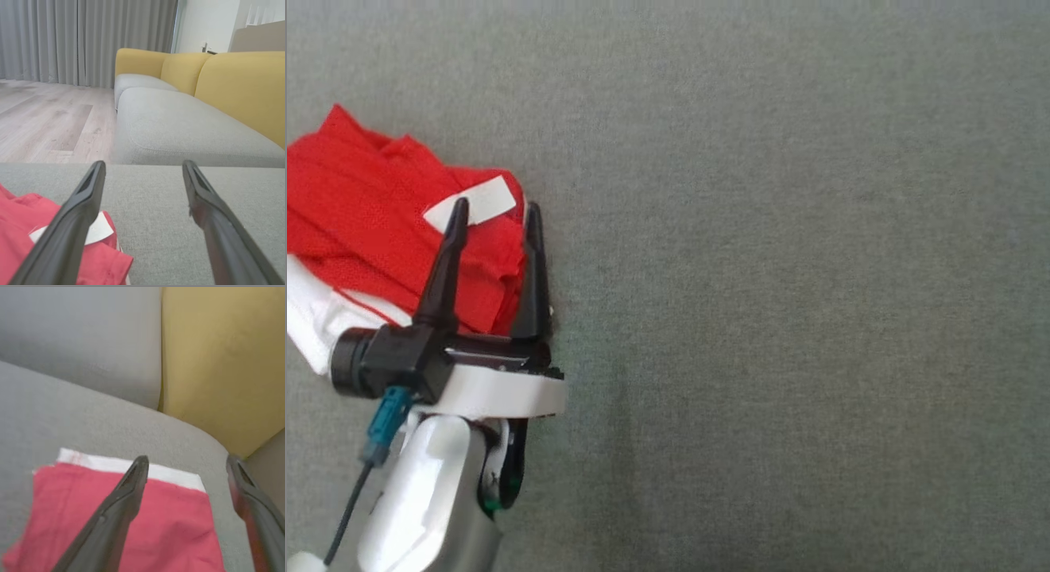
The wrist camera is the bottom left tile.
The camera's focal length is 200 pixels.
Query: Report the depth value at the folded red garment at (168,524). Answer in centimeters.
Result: Around 19.3cm
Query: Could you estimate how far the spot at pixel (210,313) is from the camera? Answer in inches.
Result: Around 16.1in
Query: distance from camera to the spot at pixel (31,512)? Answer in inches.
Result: Around 6.7in
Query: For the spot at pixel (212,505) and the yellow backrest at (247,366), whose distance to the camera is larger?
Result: The yellow backrest at (247,366)
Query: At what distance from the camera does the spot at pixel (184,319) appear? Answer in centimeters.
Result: Around 55.1cm
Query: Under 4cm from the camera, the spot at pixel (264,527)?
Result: No
